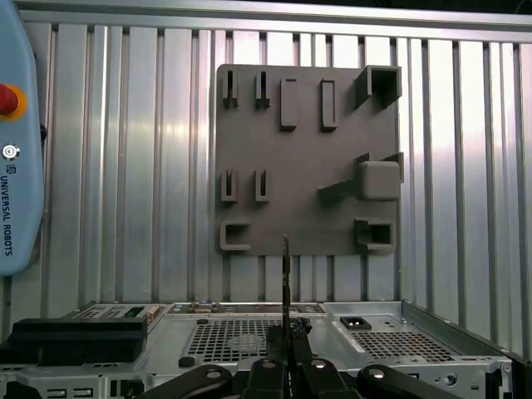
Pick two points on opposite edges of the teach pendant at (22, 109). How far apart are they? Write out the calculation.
True size ≈ 25.3 cm
Endpoints: (22, 22), (22, 270)
Size in pixels = 270 − 22 = 248 px
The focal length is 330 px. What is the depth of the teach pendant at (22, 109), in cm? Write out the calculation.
Depth = focal length × true size / size in pixels = 330 × 25.3 / 248 = 33.7 cm
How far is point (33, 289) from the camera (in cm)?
35.3
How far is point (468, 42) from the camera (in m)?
0.402
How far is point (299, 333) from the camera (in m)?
0.143
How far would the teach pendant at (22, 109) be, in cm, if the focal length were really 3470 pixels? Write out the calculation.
Depth = focal length × true size / size in pixels = 3470 × 25.3 / 248 = 354.0 cm
